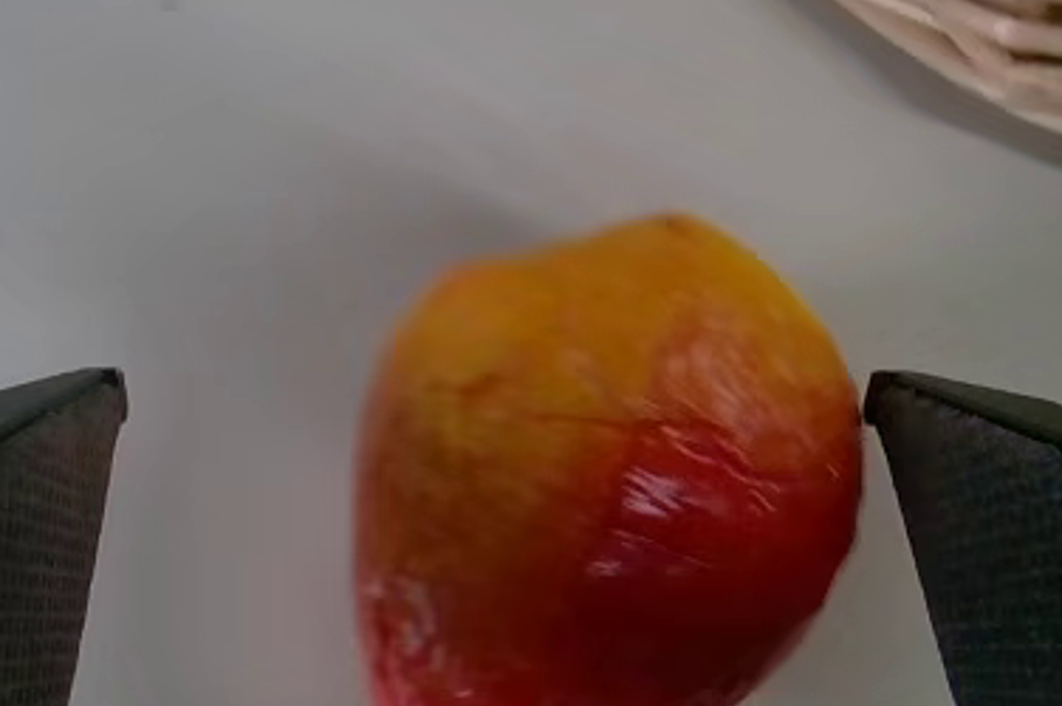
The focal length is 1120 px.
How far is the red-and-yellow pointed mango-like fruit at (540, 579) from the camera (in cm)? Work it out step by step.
Real size ≈ 4.2 cm
Edges: (356, 607), (853, 533)
Apparent size = √((853 - 356)² + (607 - 533)²) = 502 px
Distance = focal length × real size / apparent size = 1120 × 4.2 / 502 = 9.4 cm
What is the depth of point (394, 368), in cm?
10.1
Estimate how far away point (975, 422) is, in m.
0.084
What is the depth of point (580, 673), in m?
0.087
